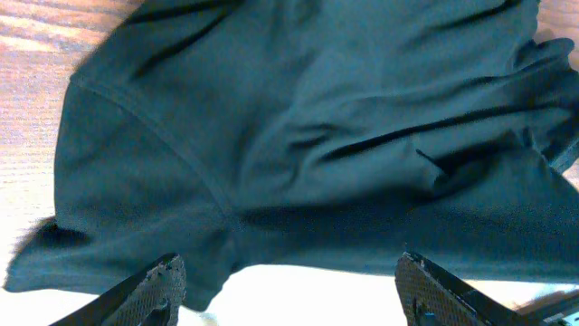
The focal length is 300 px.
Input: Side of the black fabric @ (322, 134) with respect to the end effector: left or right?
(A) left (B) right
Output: B
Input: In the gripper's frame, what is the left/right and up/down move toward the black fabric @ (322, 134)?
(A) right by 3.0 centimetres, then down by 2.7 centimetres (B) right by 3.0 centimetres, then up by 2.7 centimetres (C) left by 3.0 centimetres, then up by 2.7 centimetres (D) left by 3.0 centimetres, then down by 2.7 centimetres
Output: A
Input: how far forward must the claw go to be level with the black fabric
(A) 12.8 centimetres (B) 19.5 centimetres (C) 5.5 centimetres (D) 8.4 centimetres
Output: B
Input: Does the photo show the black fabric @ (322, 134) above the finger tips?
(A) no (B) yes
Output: B
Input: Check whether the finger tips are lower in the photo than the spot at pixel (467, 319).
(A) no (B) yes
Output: A
